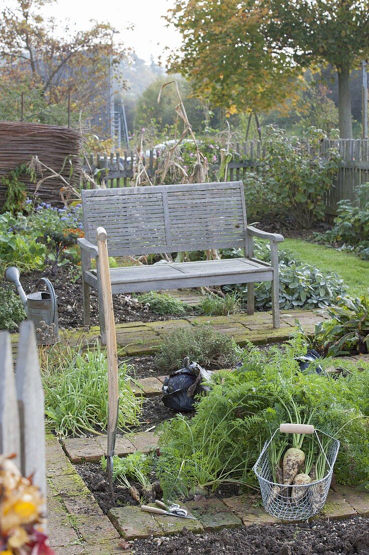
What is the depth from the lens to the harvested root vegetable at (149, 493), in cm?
266.2
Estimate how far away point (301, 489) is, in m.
2.482
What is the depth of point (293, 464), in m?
2.537
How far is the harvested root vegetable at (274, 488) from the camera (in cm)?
249.4
